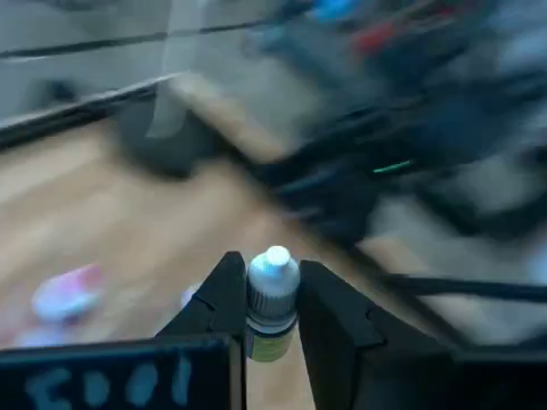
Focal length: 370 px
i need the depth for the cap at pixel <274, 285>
Maybe 9.1 centimetres.
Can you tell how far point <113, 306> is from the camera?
The camera is 35.4 centimetres from point <113, 306>.
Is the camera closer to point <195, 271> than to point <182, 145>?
yes
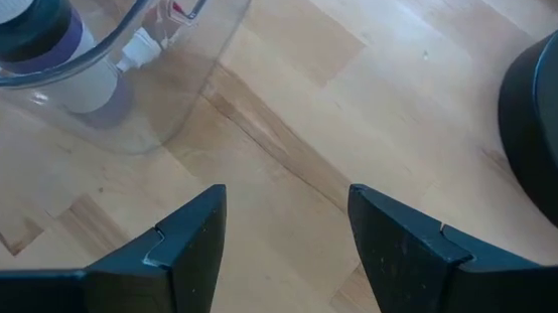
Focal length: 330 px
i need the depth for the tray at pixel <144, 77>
Maybe 18.6 centimetres.
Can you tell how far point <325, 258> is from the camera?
The camera is 17.2 centimetres from point <325, 258>.
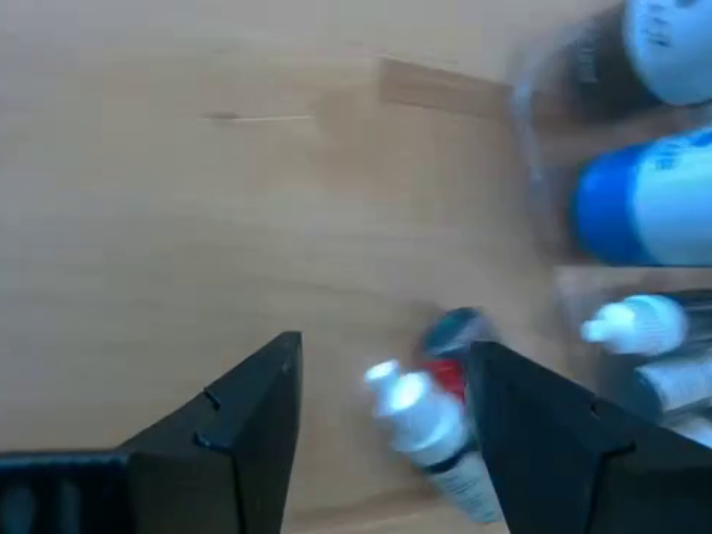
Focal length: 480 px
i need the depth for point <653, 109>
Maybe 14.8 centimetres.
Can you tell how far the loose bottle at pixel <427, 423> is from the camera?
The camera is 12.4 centimetres from the loose bottle at pixel <427, 423>.
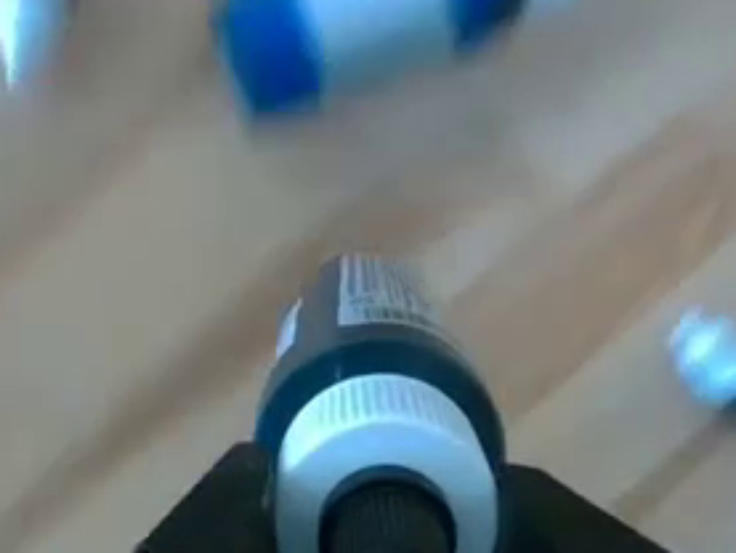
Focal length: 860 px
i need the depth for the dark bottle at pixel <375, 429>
Maybe 9.3 centimetres.
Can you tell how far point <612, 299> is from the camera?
The camera is 27.8 centimetres from point <612, 299>.
